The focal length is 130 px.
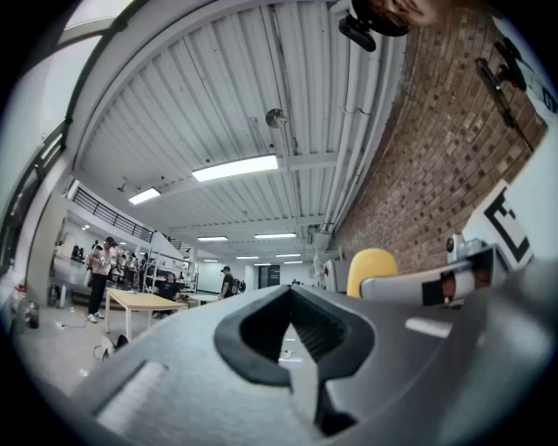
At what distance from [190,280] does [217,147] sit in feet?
14.907

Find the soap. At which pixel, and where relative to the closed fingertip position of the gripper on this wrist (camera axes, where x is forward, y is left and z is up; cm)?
(370, 268), offset (0.5, -8.0, 0.7)

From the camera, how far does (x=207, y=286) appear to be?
4686 mm

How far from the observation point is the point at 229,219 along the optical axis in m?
3.261

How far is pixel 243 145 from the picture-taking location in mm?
1443

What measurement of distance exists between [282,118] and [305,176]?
1.167m

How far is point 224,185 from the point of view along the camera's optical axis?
2116mm

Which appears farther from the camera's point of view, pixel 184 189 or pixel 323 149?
pixel 184 189

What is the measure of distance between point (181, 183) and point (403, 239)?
3.047m

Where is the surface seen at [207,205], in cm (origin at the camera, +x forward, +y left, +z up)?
(264.5, 167.7, 39.3)

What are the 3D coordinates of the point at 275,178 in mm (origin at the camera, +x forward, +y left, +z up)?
(2009, 128, 710)

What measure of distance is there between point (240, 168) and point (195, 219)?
9.198ft

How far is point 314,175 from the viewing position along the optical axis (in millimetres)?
1964

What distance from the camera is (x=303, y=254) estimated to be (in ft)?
15.631

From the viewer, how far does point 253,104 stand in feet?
3.318

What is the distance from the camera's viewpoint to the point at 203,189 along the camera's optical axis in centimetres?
215.4

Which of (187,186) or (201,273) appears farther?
(201,273)

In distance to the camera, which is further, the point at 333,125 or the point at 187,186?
the point at 187,186
